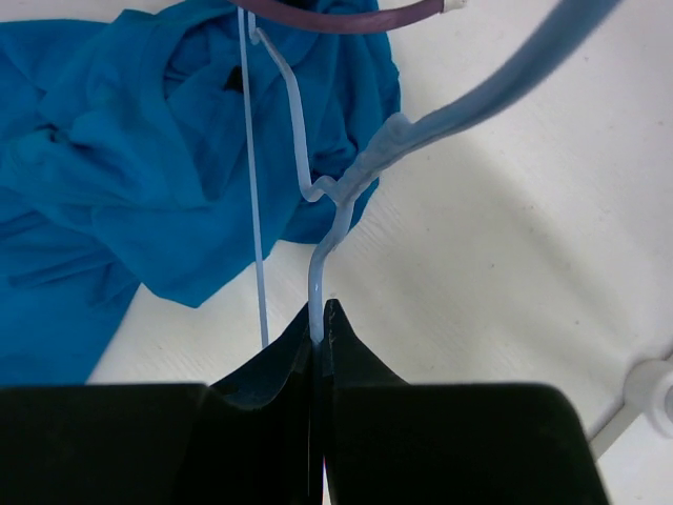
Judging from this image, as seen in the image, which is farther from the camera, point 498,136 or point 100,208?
point 498,136

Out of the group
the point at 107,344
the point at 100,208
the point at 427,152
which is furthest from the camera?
the point at 427,152

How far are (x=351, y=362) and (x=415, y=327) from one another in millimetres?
244

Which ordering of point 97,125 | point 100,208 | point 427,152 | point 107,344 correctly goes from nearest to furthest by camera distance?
point 97,125
point 100,208
point 107,344
point 427,152

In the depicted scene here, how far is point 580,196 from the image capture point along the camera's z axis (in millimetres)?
346

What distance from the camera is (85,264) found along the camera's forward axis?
277 mm

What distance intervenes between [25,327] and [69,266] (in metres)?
0.049

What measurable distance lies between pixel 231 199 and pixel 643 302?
347 mm

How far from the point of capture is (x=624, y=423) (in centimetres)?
33.0

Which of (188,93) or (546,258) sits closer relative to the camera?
(188,93)

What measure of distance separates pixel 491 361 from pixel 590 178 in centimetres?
17.6

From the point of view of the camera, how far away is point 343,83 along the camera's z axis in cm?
29.3

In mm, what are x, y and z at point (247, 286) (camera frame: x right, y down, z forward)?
(-67, 23, 308)

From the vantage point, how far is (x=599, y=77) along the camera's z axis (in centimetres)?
35.1

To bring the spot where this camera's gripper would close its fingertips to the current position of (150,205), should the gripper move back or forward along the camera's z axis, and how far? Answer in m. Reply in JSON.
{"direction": "forward", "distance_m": 0.093}

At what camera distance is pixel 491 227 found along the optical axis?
13.17 inches

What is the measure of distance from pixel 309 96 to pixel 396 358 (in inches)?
7.89

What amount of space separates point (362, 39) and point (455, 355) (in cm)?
24.8

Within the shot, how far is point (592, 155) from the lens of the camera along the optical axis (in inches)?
13.71

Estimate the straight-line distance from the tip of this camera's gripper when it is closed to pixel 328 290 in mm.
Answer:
167

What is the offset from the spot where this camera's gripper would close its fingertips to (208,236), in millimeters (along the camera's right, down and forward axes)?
(-79, -32, 122)

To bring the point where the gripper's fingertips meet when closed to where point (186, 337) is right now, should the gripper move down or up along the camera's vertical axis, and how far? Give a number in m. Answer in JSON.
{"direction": "down", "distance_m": 0.040}

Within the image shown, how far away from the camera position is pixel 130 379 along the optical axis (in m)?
0.296

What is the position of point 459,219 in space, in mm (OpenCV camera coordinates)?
(96, -29, 331)

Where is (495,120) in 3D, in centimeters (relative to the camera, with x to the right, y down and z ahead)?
(12.8, -11.0, 33.7)

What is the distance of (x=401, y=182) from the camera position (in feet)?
1.069

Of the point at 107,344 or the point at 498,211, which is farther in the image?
the point at 498,211
